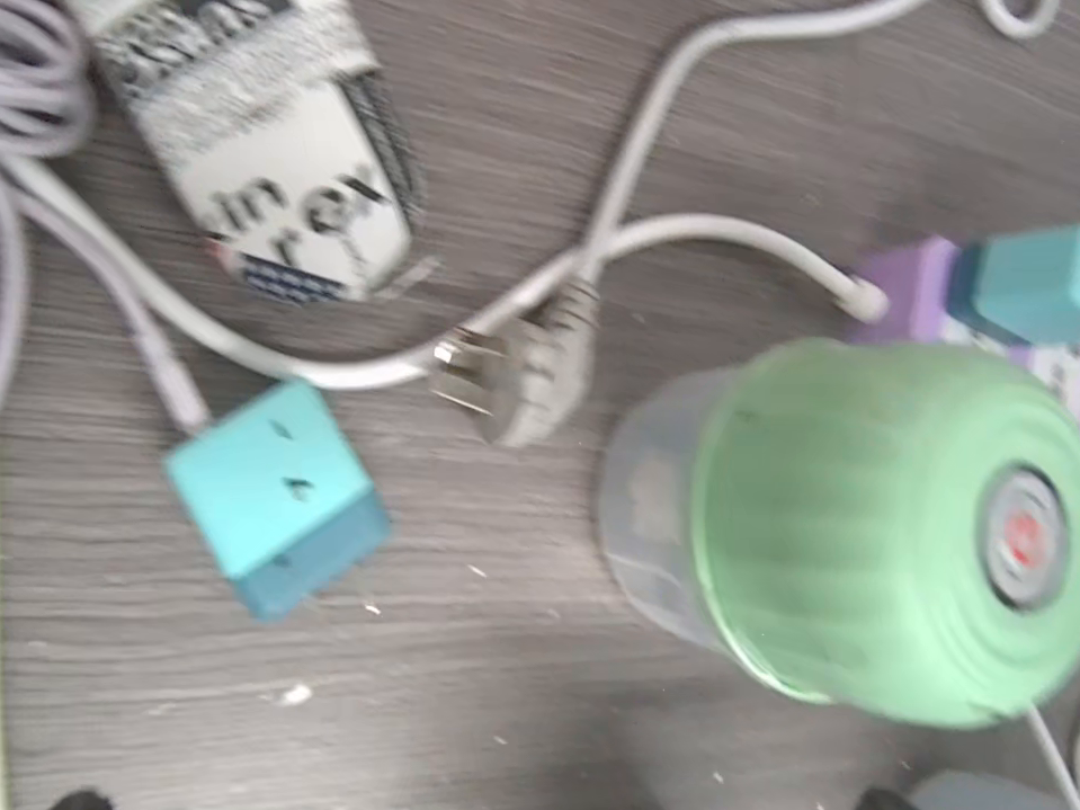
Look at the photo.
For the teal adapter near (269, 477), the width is 4.0 cm.
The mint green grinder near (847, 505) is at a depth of 15.3 cm.
